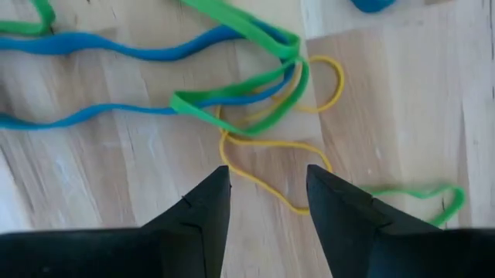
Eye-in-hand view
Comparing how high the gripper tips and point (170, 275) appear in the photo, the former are higher.
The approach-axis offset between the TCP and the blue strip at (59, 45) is 3cm.
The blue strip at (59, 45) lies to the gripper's left.
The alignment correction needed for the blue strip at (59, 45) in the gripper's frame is 10cm to the left and 6cm up.
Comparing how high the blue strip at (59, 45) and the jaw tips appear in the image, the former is higher.
